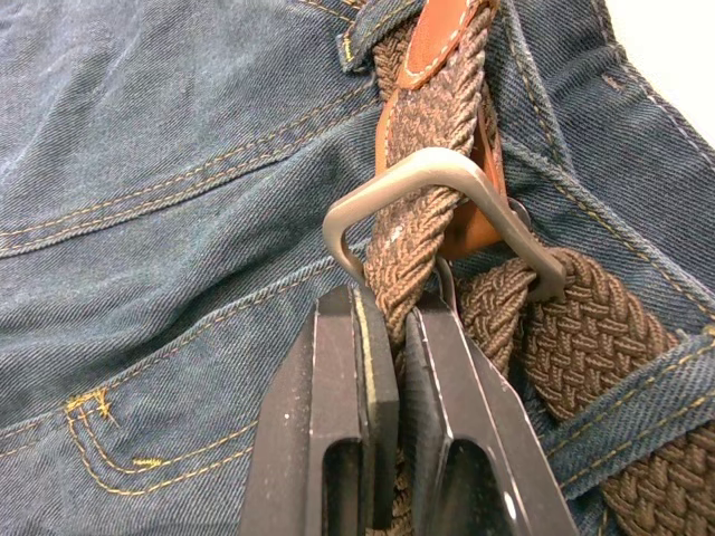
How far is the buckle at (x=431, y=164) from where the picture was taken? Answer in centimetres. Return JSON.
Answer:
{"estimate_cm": 7.4}
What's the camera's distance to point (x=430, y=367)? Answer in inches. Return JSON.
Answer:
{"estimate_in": 2.6}
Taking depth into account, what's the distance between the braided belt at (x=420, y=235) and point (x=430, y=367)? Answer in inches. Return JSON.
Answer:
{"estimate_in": 0.9}
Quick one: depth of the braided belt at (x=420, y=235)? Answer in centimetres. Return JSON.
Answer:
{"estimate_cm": 7.7}
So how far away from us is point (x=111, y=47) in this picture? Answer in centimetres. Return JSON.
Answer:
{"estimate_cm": 17.8}
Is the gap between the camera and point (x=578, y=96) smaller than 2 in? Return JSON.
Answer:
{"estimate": false}
